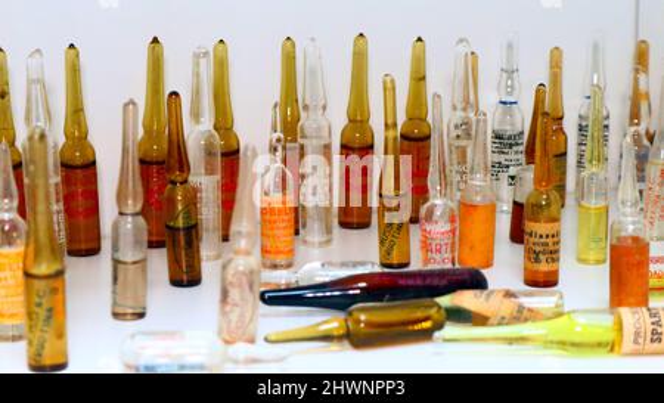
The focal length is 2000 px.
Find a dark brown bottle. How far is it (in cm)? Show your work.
Position in the image: (78, 169)
Endpoints: (70, 45), (84, 254)
Span in pixels = sqrt((84 - 70)^2 + (254 - 45)^2) = 209 px
Actual span: about 7.5 cm
Depth = focal length * actual span / span in pixels = 2000 * 7.5 / 209 = 71.8 cm
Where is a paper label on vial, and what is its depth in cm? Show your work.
Position in the image: (496, 306)
Endpoints: (452, 295), (543, 318)
Span in pixels = sqrt((543 - 452)^2 + (318 - 295)^2) = 94 px
Actual span: about 2.9 cm
Depth = focal length * actual span / span in pixels = 2000 * 2.9 / 94 = 61.7 cm
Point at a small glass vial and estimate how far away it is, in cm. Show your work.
Position in the image: (129, 226)
Endpoints: (129, 318), (132, 99)
Span in pixels = sqrt((132 - 129)^2 + (318 - 99)^2) = 219 px
Actual span: about 6.8 cm
Depth = focal length * actual span / span in pixels = 2000 * 6.8 / 219 = 62.1 cm
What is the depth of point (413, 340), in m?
0.609
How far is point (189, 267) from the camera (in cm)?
67.0
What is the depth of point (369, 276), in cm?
64.0
